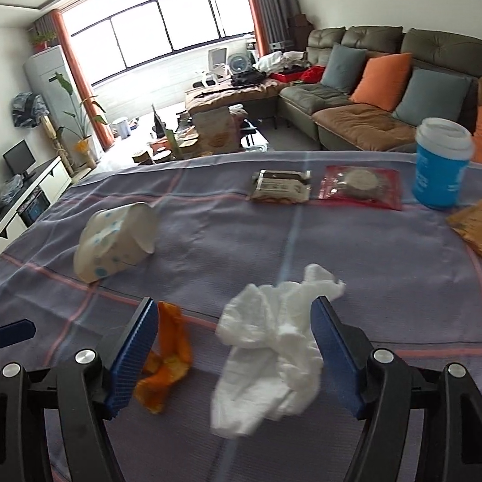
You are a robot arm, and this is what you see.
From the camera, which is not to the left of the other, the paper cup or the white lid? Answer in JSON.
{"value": "the white lid"}
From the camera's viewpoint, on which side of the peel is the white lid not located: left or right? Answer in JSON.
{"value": "left"}
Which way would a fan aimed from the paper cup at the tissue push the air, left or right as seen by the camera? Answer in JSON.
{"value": "right"}
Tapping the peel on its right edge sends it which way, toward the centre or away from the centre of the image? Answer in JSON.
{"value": "away from the centre"}
